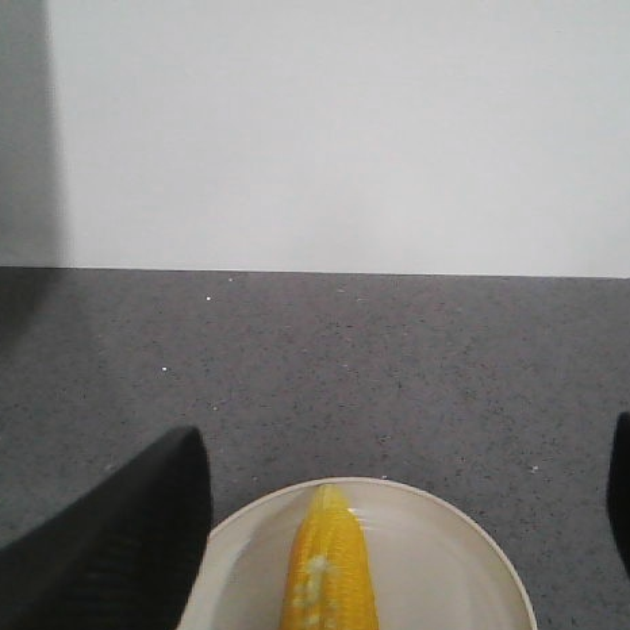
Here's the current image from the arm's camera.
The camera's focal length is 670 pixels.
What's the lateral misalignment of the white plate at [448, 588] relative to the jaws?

right by 2.8 cm

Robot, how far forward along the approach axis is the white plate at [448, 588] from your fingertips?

about 18.9 cm

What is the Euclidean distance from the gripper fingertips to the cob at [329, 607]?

about 25.1 cm

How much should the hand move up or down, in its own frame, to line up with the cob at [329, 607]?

down by 19.4 cm

